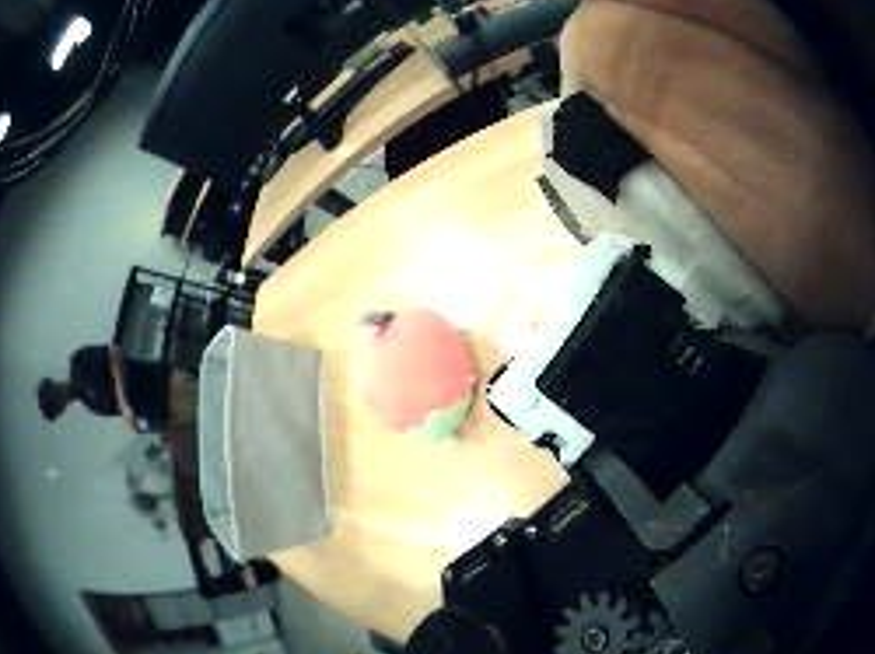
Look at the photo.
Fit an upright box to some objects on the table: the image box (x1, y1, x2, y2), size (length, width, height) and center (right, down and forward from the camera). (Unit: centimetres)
red toy fruit: [360, 308, 476, 441]; [11.3, 9.1, 9.3]; [-0.6, 4.6, 25.3] cm

